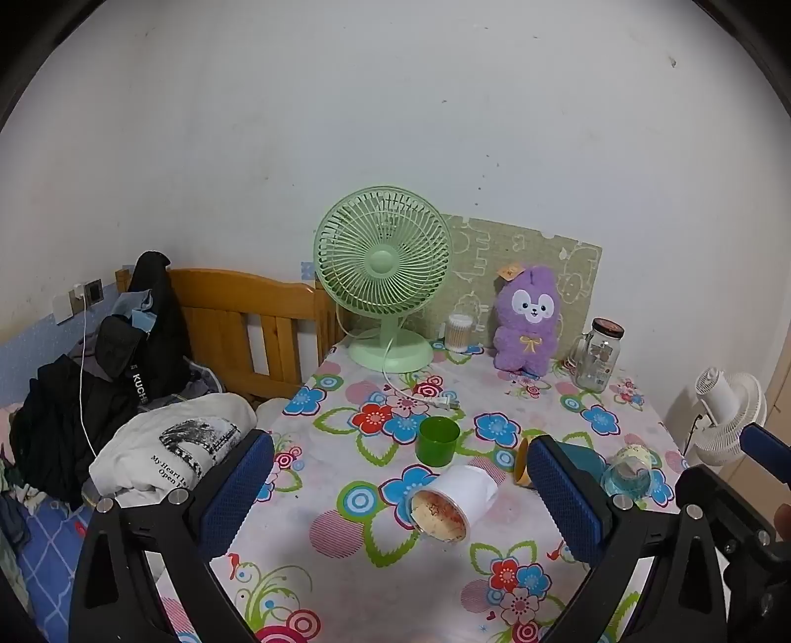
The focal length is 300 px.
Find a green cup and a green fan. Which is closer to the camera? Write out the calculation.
Green cup: at (438, 434), depth ≈ 38.7 cm
Green fan: at (383, 242), depth ≈ 43.2 cm
Compare the depths: 38.7 < 43.2
Answer: green cup
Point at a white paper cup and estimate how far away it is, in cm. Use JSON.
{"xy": [465, 487], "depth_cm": 26.2}
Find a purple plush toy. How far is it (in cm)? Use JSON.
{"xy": [528, 302], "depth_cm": 56.6}
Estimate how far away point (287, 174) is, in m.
0.600
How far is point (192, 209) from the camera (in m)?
0.665
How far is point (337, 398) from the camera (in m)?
0.484
